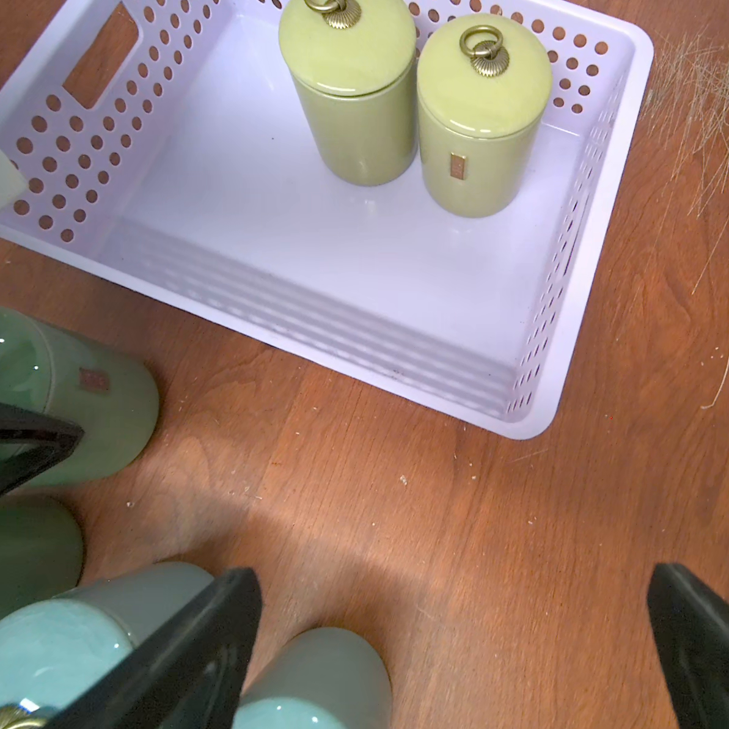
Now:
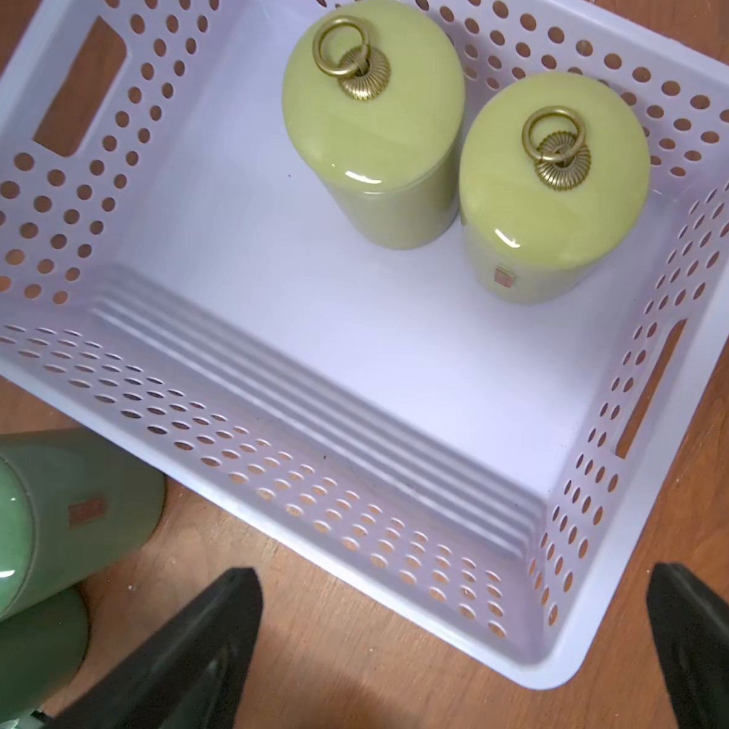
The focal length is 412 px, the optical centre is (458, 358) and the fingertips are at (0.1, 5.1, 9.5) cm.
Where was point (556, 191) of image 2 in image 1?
[488, 78]
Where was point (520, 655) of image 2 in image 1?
[506, 419]
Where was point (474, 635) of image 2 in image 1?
[465, 406]
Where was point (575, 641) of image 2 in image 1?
[545, 401]
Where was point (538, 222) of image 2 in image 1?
[477, 102]
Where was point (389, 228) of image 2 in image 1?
[363, 147]
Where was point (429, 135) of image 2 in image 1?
[392, 56]
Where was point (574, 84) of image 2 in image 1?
[491, 17]
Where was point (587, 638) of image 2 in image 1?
[555, 395]
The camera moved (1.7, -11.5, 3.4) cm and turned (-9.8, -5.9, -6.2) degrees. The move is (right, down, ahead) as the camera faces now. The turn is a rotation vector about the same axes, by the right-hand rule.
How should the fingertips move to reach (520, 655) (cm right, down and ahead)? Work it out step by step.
In image 1: (506, 419)
Lens distortion: small
With the camera's turn undone = (506, 419) rotated by (9.8, 5.9, 6.2) degrees = (546, 356)
Disparity in y = 356 - 655 = -299 px
Pixels from centre = 356 - 358 = -2 px
Depth = (focal length * move down - pixels from centre * move ahead) / disparity = (412 * (-11.5) - (-2) * 3.4) / (-299) = (-4738 - (-6.8)) / (-299) = -4731.2 / (-299) = 15.8 cm
Right of the camera ~ 2.4 cm
Down from the camera ~ 10.7 cm
From the fingertips = (right, down, depth) - fingertips = (2.4, 10.7, 15.8) - (0.1, 5.1, 9.5) = (2.3, 5.6, 6.3) cm
Is that point where the fingertips would close? no
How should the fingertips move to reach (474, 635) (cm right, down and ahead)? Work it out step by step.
In image 1: (465, 406)
Lens distortion: small
With the camera's turn undone = (465, 406) rotated by (9.8, 5.9, 6.2) degrees = (506, 338)
Disparity in y = 338 - 635 = -297 px
Pixels from centre = 338 - 358 = -20 px
Depth = (focal length * move down - pixels from centre * move ahead) / disparity = (412 * (-11.5) - (-20) * 3.4) / (-297) = (-4738 - (-68)) / (-297) = -4670 / (-297) = 15.7 cm
Right of the camera ~ 0.6 cm
Down from the camera ~ 9.8 cm
From the fingertips = (right, down, depth) - fingertips = (0.6, 9.8, 15.7) - (0.1, 5.1, 9.5) = (0.5, 4.7, 6.2) cm
Is that point where the fingertips would close? no
